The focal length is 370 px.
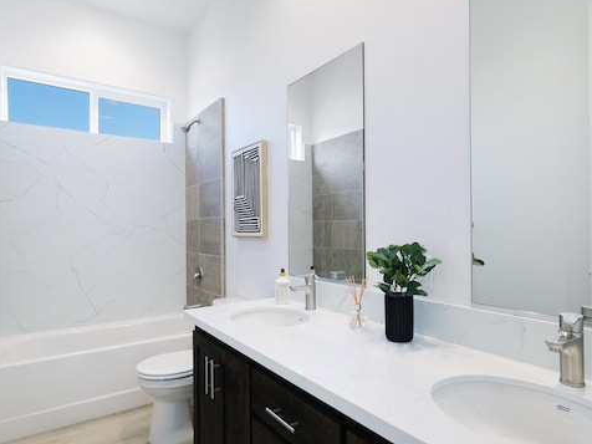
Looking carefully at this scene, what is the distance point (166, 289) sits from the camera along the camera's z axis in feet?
11.6

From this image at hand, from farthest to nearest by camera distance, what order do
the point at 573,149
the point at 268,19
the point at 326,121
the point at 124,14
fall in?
1. the point at 124,14
2. the point at 268,19
3. the point at 326,121
4. the point at 573,149

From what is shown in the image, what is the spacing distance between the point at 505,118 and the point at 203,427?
177 cm

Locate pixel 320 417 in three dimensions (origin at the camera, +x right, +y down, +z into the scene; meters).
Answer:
(0.06, 0.50, 0.93)

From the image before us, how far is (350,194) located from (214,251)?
1649 mm

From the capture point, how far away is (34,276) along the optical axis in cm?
301

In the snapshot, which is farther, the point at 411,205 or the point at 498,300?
the point at 411,205

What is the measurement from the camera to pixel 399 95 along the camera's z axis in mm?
1460

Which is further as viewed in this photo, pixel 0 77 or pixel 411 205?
pixel 0 77

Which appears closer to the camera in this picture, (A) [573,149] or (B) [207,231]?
(A) [573,149]

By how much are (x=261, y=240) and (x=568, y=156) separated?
1774mm

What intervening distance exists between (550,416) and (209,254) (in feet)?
8.69

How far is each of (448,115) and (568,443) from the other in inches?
39.7

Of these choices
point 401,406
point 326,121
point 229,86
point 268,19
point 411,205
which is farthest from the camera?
point 229,86

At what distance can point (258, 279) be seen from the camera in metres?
2.47

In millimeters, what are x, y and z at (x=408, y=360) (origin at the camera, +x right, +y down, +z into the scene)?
(340, 416, 1076)

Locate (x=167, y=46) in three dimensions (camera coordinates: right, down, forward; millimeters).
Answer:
(-1218, -1669, 3619)

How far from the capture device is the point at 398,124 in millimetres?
1460

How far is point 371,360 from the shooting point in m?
1.09

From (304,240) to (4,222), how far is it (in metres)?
2.43

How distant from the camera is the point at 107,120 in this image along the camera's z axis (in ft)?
11.3

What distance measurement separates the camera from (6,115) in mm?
3047

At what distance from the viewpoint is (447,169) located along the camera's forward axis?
4.19 feet
